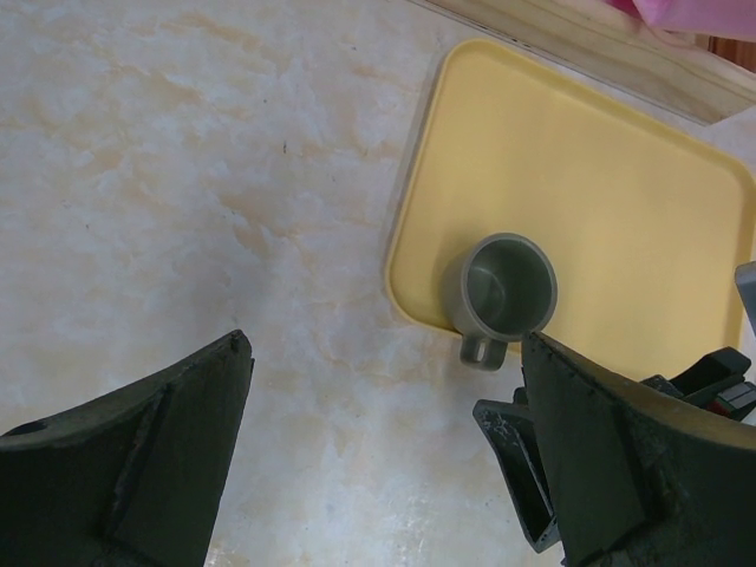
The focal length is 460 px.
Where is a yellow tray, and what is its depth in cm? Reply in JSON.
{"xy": [639, 212], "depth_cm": 37.8}
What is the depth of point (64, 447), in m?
0.067
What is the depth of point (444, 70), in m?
0.339
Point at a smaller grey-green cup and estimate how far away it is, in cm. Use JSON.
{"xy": [500, 286], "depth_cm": 32.6}
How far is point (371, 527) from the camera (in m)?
0.299
